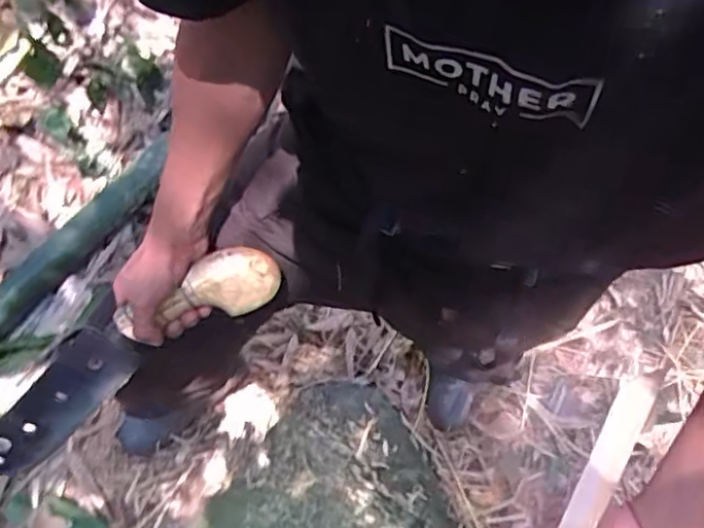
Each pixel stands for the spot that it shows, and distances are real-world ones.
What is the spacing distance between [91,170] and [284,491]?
761 mm

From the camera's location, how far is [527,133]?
0.293 meters

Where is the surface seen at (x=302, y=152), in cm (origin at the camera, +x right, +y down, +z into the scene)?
(-4.7, -10.5, 60.9)

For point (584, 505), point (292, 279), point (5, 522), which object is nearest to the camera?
point (584, 505)

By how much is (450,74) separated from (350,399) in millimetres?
916

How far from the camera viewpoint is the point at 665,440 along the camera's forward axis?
4.884 ft

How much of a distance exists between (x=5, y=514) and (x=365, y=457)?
0.607 m

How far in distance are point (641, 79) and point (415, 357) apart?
3.835 ft

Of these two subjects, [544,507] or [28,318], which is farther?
[544,507]

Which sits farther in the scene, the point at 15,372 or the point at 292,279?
the point at 15,372

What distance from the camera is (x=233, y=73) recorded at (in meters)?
0.523

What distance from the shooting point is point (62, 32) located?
125.7 centimetres

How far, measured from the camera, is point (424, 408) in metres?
1.346

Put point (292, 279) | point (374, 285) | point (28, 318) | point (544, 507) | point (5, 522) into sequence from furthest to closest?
point (544, 507), point (28, 318), point (5, 522), point (292, 279), point (374, 285)

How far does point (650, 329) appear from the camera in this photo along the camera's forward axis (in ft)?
5.142

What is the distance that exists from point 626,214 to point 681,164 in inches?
1.93

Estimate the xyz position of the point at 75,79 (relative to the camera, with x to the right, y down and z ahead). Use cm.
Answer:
(-57.7, -38.5, 134.6)

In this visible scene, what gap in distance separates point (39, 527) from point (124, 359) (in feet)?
1.036

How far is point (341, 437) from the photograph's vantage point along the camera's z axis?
108.2 cm

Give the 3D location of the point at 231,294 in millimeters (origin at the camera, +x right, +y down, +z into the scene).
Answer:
(-118, 30, 628)

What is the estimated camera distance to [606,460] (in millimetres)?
453

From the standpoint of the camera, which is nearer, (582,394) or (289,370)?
(289,370)

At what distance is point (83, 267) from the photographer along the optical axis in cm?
125.9
